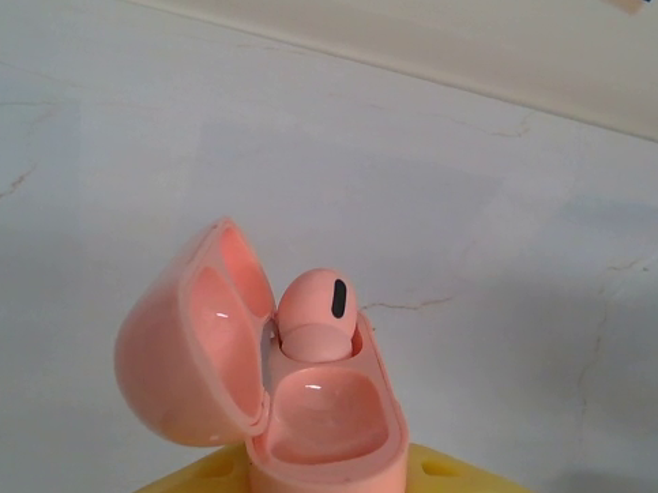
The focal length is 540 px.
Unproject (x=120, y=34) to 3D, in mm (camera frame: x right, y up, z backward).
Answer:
(-161, 163, -419)

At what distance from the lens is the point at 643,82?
649 mm

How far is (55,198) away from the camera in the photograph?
0.978 ft

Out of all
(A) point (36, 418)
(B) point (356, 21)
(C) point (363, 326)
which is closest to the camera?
(C) point (363, 326)

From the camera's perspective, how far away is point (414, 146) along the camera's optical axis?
46.7 centimetres

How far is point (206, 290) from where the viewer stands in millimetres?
75

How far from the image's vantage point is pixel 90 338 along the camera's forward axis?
0.829 feet

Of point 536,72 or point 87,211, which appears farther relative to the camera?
point 536,72

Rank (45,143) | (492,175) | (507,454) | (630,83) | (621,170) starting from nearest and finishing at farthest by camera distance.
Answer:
(507,454) → (45,143) → (492,175) → (621,170) → (630,83)

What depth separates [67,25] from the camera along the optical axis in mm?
403

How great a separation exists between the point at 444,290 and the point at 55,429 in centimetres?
24.5

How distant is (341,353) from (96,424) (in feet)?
0.608

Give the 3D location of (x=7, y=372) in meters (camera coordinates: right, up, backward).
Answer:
(-0.141, -0.055, -0.229)

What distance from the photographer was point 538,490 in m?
0.285

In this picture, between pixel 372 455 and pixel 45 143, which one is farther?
pixel 45 143

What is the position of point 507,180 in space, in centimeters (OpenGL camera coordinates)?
(16.1, 5.9, -48.7)

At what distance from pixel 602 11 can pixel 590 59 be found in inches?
2.16

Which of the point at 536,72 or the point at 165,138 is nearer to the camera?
the point at 165,138

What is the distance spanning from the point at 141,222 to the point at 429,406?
19.5 centimetres

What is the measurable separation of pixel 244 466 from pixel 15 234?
0.249 m

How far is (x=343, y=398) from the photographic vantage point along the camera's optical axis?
0.263ft

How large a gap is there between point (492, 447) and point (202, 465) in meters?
0.254

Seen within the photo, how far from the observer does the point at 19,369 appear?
9.12 inches
